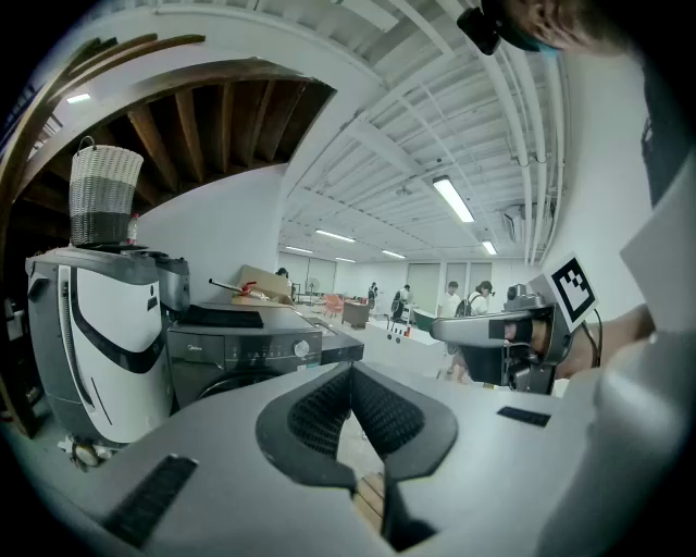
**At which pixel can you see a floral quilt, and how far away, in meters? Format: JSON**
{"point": null, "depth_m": null}

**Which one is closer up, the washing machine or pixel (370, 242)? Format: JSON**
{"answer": "washing machine"}

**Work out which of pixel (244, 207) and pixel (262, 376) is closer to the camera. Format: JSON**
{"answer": "pixel (262, 376)"}

